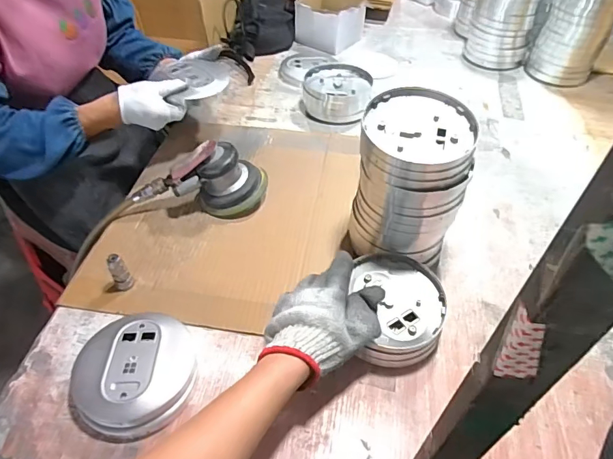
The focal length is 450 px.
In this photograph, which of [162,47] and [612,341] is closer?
[612,341]

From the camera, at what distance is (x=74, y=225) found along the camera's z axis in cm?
81.5

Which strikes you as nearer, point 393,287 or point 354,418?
point 354,418

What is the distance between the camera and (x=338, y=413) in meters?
0.500

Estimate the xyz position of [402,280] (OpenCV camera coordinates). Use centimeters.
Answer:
(12.5, 6.7, 58.5)

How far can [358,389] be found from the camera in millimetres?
521

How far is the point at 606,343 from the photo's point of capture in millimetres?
556

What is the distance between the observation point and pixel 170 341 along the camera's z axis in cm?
52.2

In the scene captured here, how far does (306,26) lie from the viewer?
1.028 meters

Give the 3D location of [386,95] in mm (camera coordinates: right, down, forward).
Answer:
(101, -169, 564)

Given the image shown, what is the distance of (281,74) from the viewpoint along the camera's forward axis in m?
0.983

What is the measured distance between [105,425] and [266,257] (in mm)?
288

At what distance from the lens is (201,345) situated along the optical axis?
21.45 inches

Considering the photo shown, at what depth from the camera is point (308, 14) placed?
3.300 ft

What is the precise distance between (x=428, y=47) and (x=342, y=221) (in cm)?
64.3

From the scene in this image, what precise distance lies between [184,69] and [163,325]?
44.0cm

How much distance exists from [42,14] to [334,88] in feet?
1.635

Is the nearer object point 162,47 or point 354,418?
point 354,418

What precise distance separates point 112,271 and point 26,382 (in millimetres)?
156

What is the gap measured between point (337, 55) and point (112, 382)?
831 millimetres

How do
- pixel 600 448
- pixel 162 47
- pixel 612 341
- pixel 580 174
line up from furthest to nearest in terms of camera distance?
pixel 162 47
pixel 580 174
pixel 612 341
pixel 600 448

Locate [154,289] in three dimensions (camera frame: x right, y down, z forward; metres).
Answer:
(-0.206, 0.081, 0.604)

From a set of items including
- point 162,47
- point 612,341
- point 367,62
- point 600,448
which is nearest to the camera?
point 600,448
